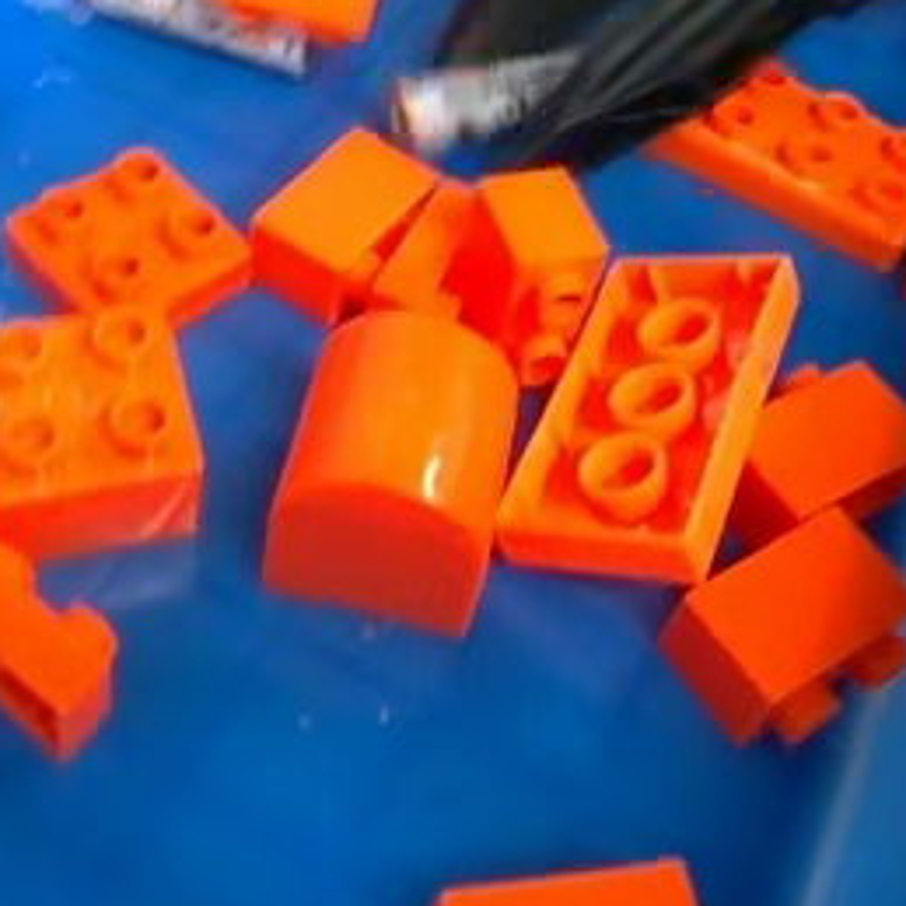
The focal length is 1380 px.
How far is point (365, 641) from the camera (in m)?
0.20
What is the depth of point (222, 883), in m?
0.17
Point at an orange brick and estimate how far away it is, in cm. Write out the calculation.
Position in the image: (620, 487)
Edge pixels: (562, 380), (748, 441)
Size in the image = √((748 - 562)² + (441 - 380)²) = 196 px
Physical size ≈ 2.8 cm
Depth = focal length × physical size / size in the image = 1380 × 2.8 / 196 = 19.7 cm
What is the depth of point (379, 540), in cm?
18.8
